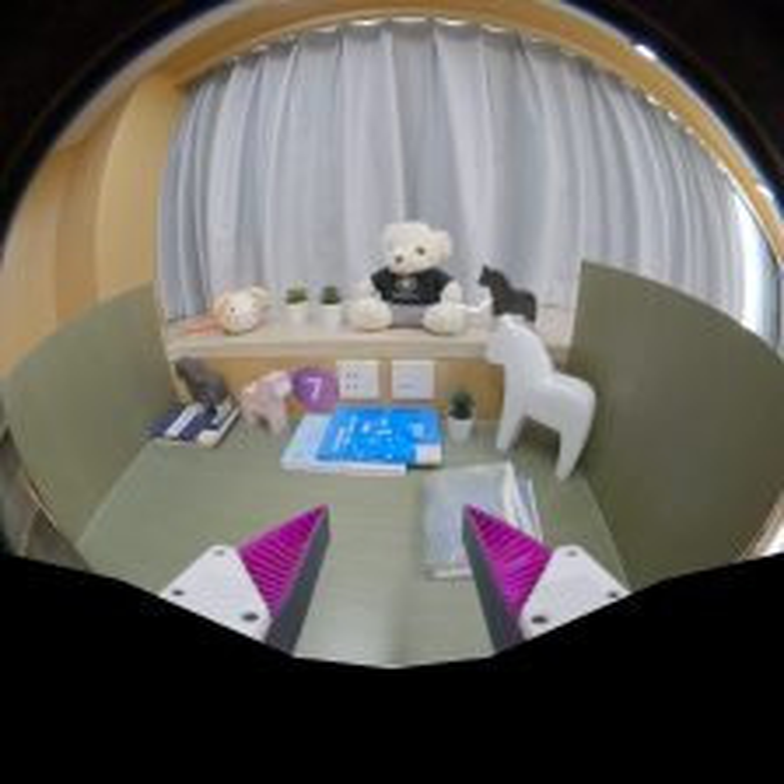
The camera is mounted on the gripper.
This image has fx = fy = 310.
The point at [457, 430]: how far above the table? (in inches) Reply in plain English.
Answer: Its height is 1.1in.
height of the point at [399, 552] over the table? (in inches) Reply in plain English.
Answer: It's 0.0in up.
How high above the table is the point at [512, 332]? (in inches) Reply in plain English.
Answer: Its height is 9.6in.
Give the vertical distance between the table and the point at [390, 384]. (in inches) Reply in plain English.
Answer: It's 3.8in up.
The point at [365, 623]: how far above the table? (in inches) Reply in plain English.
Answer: Its height is 0.0in.
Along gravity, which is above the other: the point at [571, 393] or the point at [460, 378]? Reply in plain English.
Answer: It's the point at [571, 393].
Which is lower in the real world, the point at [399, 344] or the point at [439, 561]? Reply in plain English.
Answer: The point at [439, 561] is lower.
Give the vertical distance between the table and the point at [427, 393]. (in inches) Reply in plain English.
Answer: It's 3.0in up.
